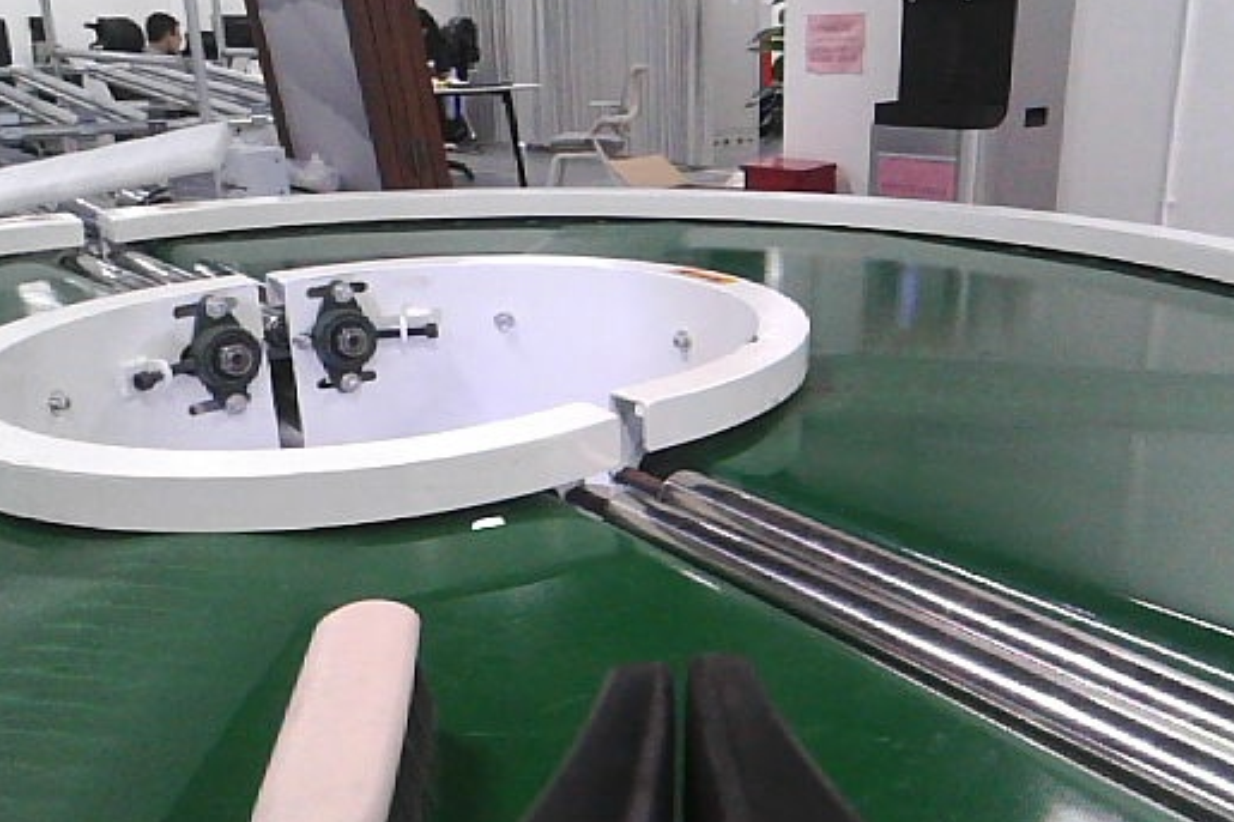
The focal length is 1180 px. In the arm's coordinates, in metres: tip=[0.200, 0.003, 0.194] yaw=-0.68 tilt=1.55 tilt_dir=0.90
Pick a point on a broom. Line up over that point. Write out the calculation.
Broom: at (329, 799)
Where the gripper would land: below the picture
Gap right in the picture ≈ -0.091 m
Gap up in the picture ≈ 0.159 m
Picture right, in the arm's axes = (cos(yaw), sin(yaw)) = (cos(-0.68), sin(-0.68)) = (0.778, -0.629)
Picture up, in the arm's axes = (-sin(yaw), cos(yaw)) = (0.629, 0.778)
Move = gap right × picture right + gap up × picture up = -0.091 × (0.778, -0.629) + 0.159 × (0.629, 0.778) = (0.029, 0.181) m
New position = tip + move = (0.200, 0.003) + (0.029, 0.181) = (0.229, 0.184) m
Length of the move = √(0.029² + 0.181²) = 0.183 m
Lined up already (within 0.02 m)? 0.183 ≥ 0.02, so no
